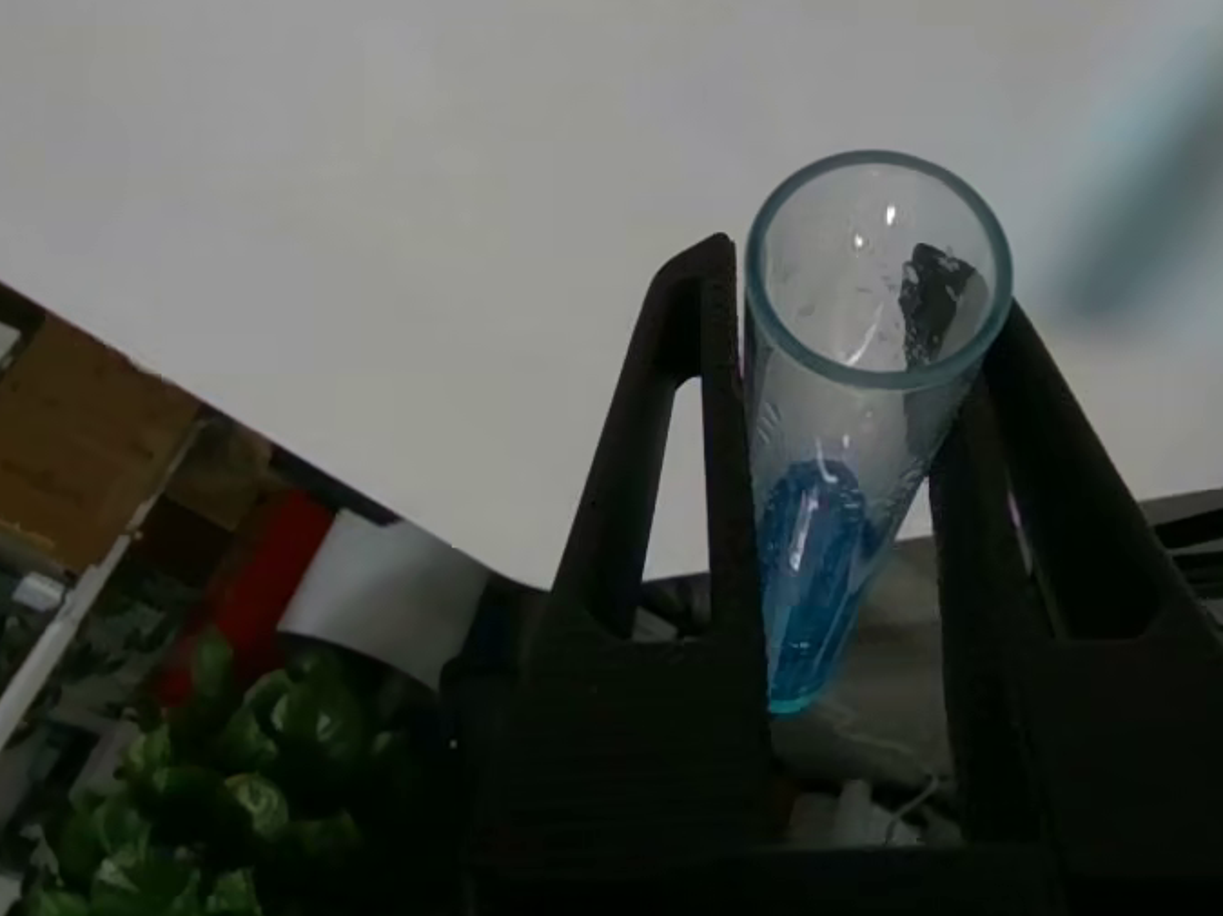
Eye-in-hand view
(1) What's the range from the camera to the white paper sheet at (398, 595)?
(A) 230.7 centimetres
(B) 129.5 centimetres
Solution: A
